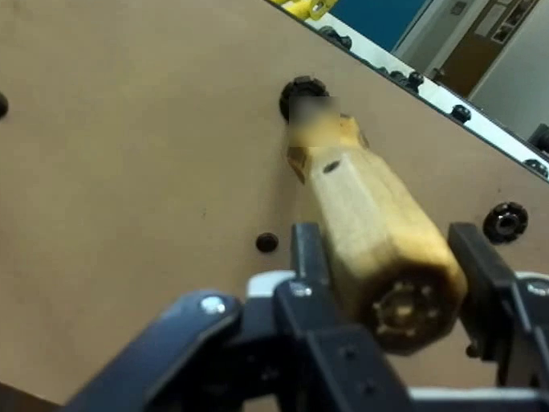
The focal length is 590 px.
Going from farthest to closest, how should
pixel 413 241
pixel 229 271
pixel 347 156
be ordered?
pixel 229 271
pixel 347 156
pixel 413 241

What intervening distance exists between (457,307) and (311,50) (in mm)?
194

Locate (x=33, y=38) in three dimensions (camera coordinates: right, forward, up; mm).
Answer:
(-119, 290, 83)

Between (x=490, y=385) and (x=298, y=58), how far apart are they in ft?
0.864

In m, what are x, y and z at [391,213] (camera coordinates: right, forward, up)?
(0.031, 0.157, -0.002)

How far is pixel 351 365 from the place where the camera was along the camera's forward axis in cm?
9.5

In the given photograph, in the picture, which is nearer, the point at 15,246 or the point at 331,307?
the point at 331,307

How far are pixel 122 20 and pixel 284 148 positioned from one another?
107 millimetres

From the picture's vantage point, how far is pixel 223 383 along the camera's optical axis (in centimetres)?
11.8

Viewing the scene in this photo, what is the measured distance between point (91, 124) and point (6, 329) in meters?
0.140

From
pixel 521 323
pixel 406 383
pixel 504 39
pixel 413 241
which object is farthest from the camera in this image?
pixel 504 39

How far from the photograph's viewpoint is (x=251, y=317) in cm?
12.4

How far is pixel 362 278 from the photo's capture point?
13.7 cm

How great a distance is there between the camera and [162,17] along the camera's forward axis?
29.2cm

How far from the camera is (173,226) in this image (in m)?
0.338

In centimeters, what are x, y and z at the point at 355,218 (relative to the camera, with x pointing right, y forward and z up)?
(2.2, 15.8, -0.3)

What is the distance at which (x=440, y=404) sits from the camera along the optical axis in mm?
95

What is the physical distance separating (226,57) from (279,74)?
0.029 metres

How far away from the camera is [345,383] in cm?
9.0

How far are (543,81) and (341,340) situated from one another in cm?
407.5

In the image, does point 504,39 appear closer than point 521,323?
No

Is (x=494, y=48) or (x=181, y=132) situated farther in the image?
(x=494, y=48)

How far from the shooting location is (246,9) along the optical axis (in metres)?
0.293
